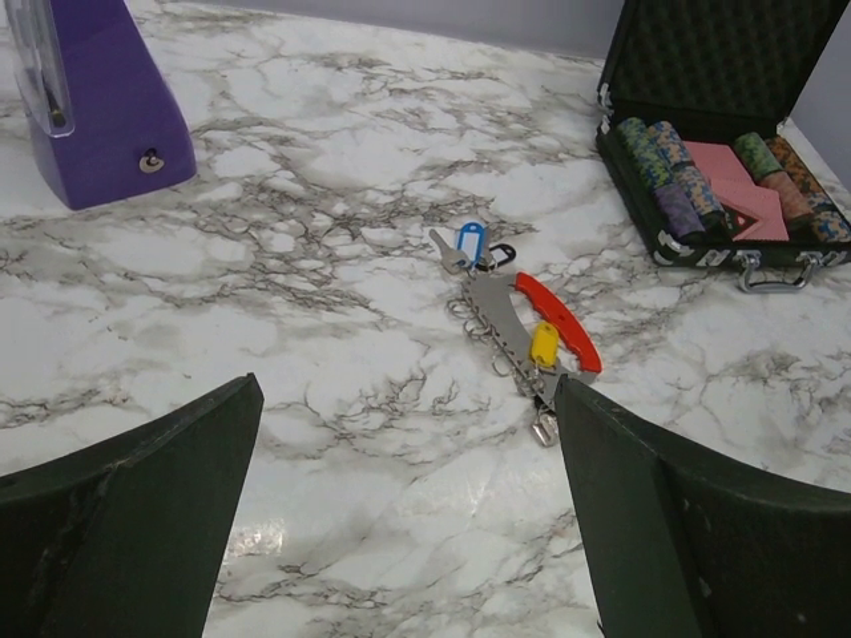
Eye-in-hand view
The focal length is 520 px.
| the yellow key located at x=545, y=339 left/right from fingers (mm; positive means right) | 108 |
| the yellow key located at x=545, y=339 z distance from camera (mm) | 455 |
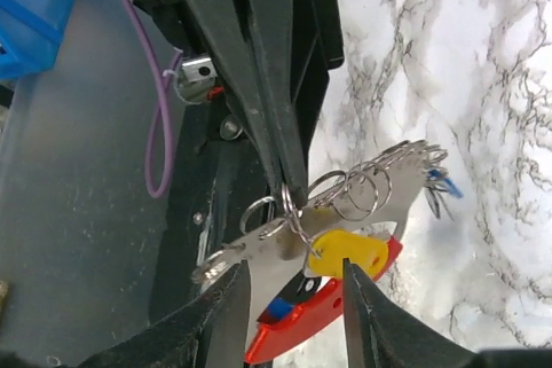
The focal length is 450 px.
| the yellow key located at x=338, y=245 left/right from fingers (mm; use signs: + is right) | 17 |
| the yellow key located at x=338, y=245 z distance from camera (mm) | 199 |
